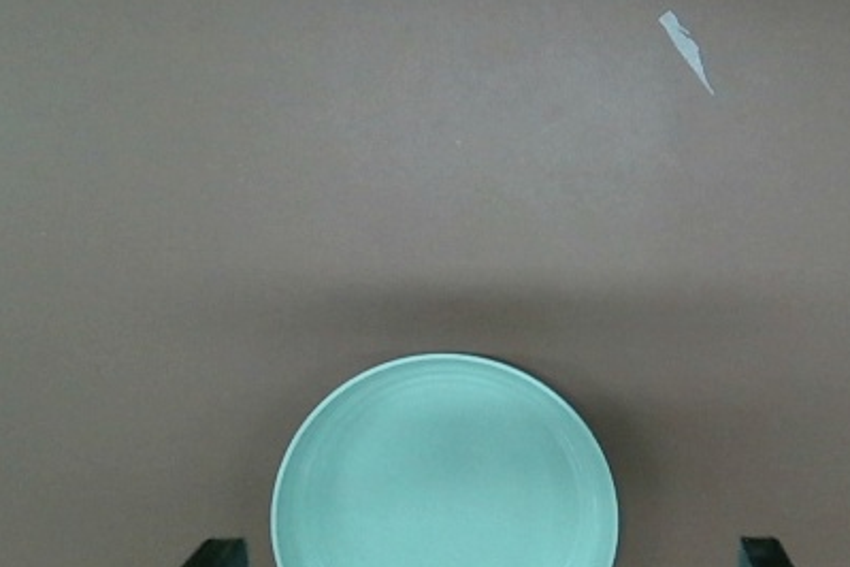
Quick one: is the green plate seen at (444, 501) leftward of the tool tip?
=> yep
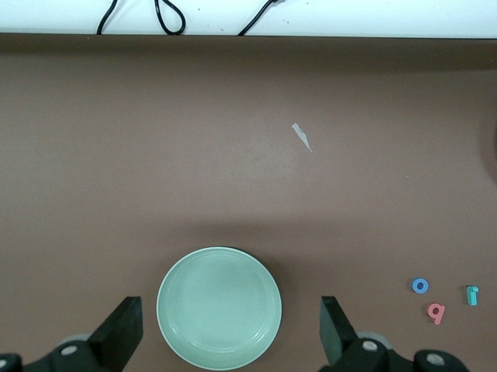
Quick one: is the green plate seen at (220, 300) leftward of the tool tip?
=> yep
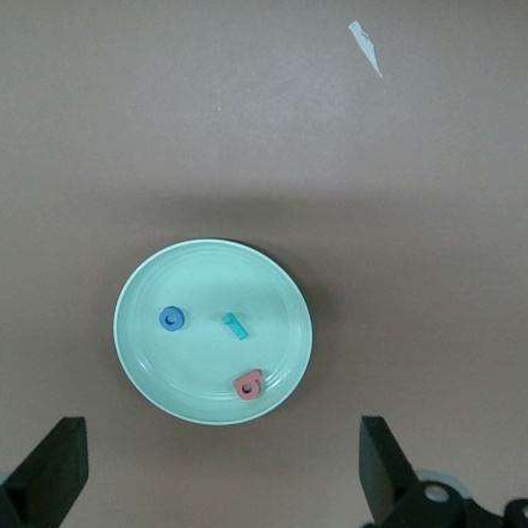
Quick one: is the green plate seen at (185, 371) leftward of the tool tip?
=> yep
